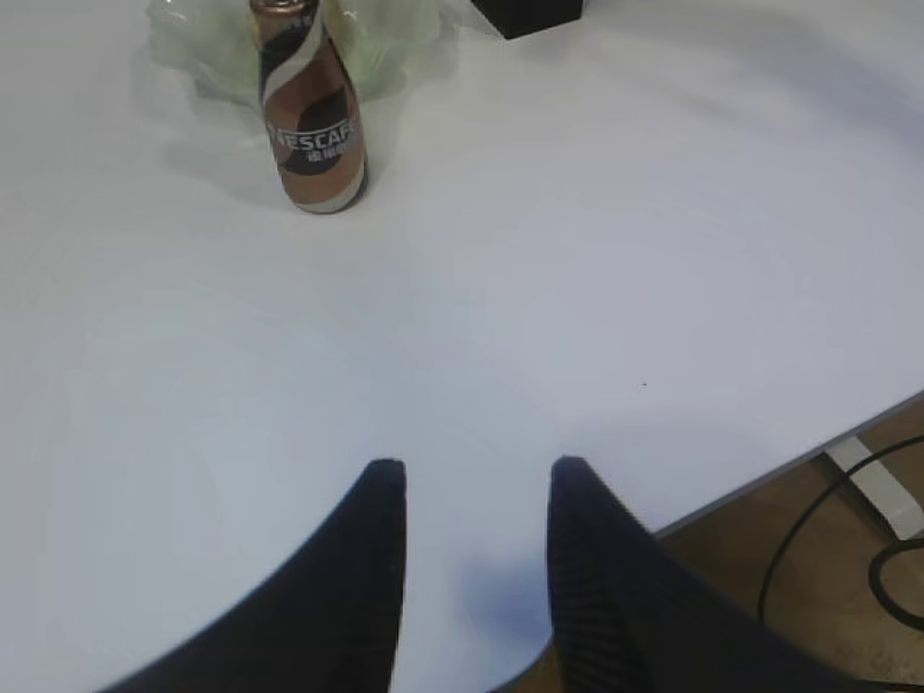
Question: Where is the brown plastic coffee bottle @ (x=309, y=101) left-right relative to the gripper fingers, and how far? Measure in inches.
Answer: 3.6 in to the left

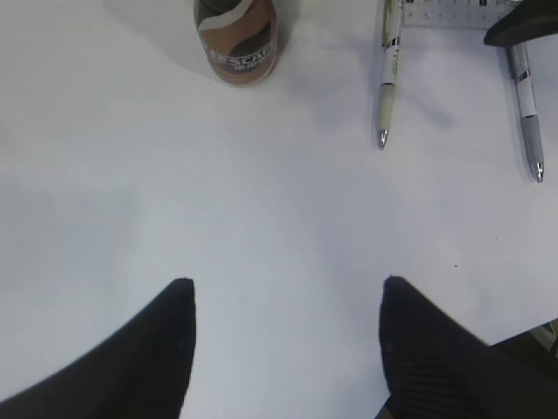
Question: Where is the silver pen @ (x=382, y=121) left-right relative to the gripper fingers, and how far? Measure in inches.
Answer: 3.2 in to the right

